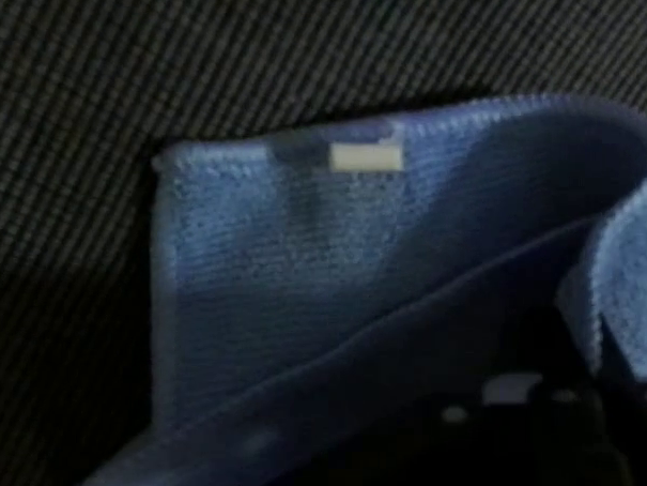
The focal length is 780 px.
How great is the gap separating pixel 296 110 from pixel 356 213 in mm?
25

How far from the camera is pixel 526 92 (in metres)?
0.179

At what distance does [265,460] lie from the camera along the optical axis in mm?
168

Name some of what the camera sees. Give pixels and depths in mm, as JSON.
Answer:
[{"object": "blue towel", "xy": [261, 261], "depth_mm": 173}]

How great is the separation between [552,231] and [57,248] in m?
0.104

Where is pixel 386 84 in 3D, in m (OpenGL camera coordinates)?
(0.014, 0.035, -0.173)

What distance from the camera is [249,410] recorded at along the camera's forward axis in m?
0.171

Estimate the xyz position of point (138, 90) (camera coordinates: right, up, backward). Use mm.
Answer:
(-37, 31, -167)

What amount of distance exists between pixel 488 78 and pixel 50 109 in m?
0.092

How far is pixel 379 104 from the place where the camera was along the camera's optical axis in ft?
0.573

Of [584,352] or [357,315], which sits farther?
[357,315]

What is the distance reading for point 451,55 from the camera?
173mm

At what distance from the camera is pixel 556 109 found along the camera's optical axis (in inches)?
6.39

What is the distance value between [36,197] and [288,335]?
5.9 cm

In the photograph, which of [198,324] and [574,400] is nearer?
[574,400]

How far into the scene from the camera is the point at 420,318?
17.0 cm

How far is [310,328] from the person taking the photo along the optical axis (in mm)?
175
